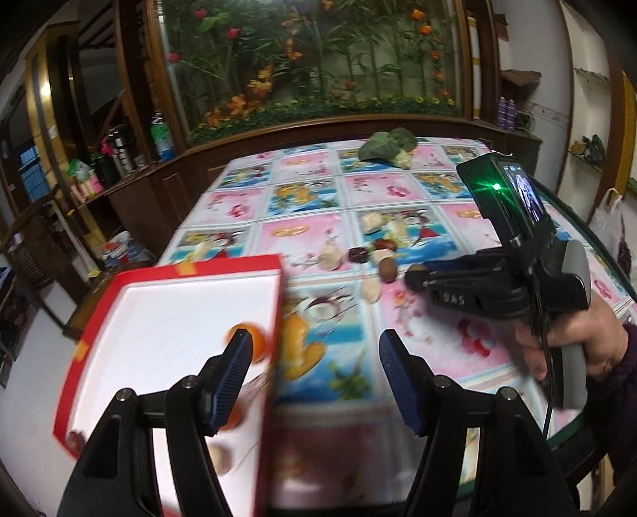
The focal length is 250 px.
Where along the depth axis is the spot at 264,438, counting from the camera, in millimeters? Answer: 134 mm.
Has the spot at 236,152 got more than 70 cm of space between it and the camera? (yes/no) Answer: Yes.
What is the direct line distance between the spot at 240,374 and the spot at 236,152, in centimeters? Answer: 141.3 cm.
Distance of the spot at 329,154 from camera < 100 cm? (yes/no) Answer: Yes.
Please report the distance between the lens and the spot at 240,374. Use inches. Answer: 3.7 in.
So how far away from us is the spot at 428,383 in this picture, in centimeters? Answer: 7.3 cm.
